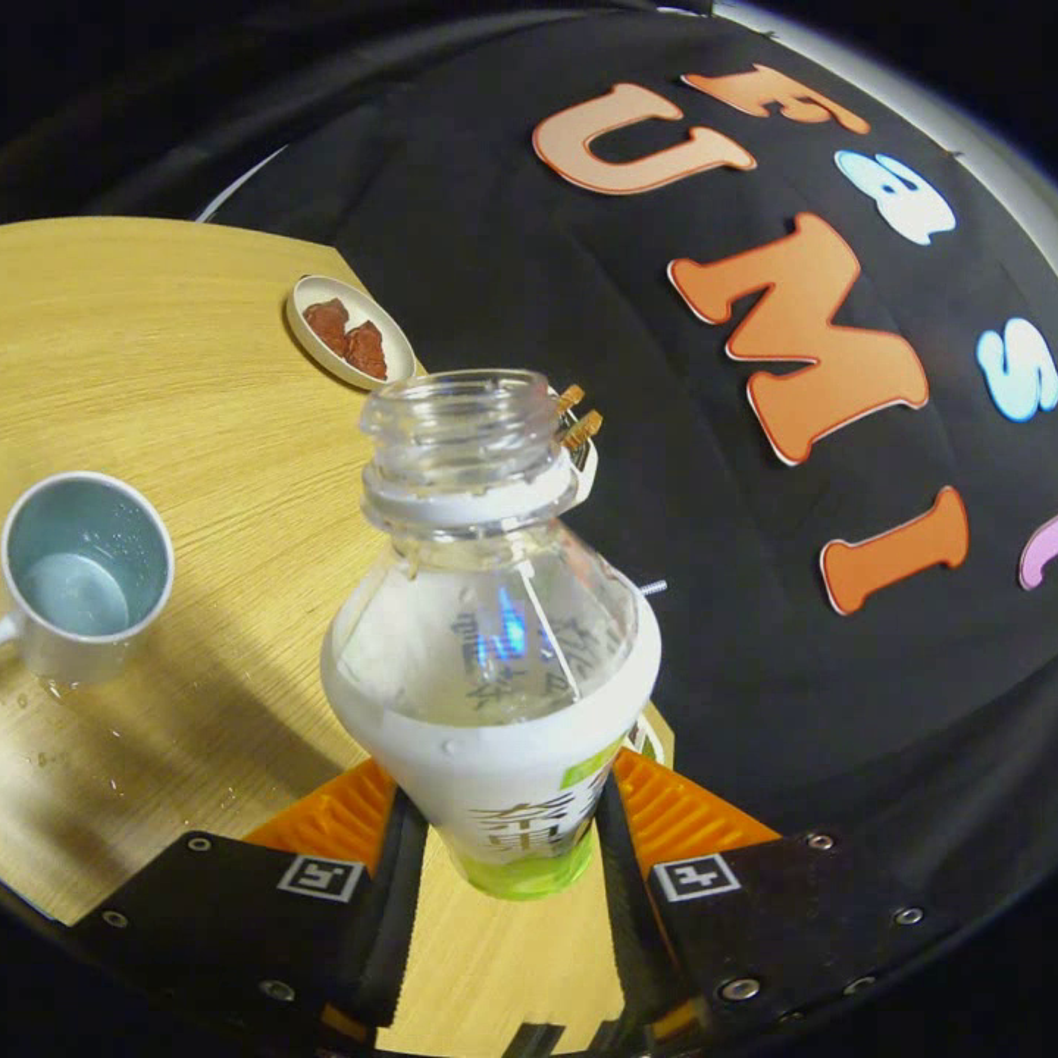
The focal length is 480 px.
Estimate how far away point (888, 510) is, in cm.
55.3
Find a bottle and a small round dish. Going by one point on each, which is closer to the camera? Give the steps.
Bottle: at (491, 641), depth ≈ 7.2 cm
Small round dish: at (315, 288), depth ≈ 52.8 cm
Depths: 7.2 < 52.8
Closer: bottle
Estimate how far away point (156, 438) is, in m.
0.26
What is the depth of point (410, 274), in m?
0.64
